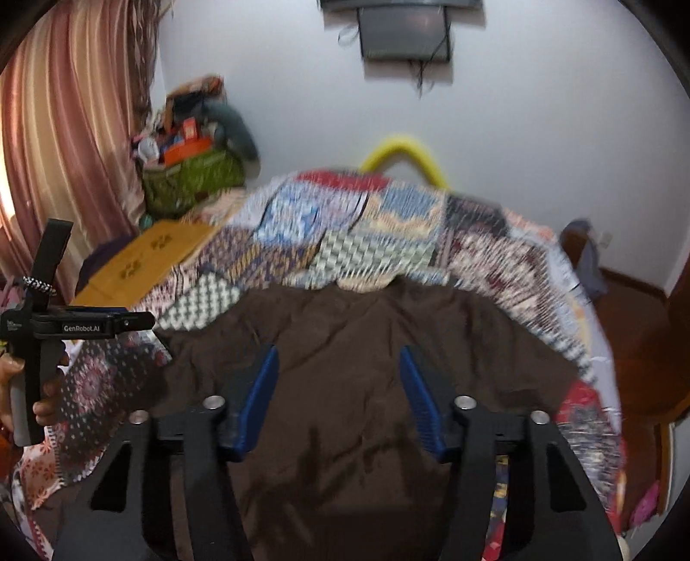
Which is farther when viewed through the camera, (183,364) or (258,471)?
(183,364)

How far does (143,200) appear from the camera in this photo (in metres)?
1.36

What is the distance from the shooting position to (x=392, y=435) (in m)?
0.17

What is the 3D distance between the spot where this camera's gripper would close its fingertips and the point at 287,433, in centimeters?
10.6

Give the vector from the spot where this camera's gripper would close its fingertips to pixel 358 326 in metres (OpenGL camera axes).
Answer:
(0.022, -0.006, -0.152)

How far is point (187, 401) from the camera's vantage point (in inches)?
8.54

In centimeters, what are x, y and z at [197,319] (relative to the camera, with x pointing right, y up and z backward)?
(-23.5, -5.7, -40.3)

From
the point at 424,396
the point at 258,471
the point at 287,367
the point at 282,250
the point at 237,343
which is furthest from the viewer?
the point at 282,250

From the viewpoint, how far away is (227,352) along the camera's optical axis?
0.27 metres

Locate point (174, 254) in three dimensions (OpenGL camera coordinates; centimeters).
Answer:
(-43.3, 8.4, -61.7)

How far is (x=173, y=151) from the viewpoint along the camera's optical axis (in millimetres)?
1094

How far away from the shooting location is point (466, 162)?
109.3 cm

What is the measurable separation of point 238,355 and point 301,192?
0.46 metres

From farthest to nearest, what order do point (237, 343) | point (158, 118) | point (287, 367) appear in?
point (158, 118) → point (237, 343) → point (287, 367)

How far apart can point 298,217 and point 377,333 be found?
36.8 centimetres

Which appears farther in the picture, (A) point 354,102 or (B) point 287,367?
(A) point 354,102

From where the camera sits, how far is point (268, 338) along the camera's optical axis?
274mm

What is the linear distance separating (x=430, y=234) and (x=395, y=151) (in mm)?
902

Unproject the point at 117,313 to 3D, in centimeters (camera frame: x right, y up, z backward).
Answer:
(-19.6, -2.4, -17.8)

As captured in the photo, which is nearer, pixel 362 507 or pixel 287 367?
pixel 362 507

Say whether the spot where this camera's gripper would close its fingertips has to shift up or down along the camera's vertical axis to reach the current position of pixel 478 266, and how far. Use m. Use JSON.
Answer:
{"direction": "up", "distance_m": 0.070}

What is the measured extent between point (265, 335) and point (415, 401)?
0.720 ft

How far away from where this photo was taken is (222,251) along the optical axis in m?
0.52

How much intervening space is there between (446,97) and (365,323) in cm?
119.9

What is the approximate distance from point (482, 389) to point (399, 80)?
1294 mm

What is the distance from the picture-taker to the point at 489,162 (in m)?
1.04

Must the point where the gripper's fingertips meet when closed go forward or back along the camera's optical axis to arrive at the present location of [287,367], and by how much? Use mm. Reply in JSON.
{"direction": "forward", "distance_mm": 111}
